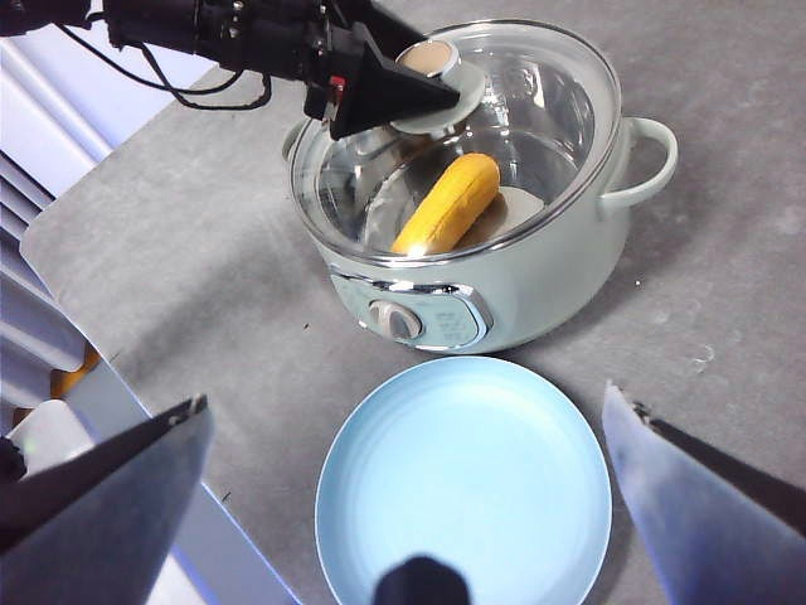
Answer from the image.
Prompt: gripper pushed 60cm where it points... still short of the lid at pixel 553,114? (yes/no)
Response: No

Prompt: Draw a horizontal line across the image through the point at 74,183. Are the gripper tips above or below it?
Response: The gripper tips appear below the point at 74,183 in the image.

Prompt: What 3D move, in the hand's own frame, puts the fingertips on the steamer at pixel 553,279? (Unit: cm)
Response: The gripper should go 9.4cm right, 5.1cm down and 24.1cm forward.

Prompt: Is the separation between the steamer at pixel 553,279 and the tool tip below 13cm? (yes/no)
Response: No

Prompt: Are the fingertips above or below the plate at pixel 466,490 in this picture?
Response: The fingertips appear above the plate at pixel 466,490 in the picture.

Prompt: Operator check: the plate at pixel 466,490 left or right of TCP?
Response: From what I can see, right.

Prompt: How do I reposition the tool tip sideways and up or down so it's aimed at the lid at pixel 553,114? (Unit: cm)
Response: Slide 11.1cm right and 4.7cm up.

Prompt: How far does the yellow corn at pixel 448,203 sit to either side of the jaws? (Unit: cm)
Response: About 2.9cm right.

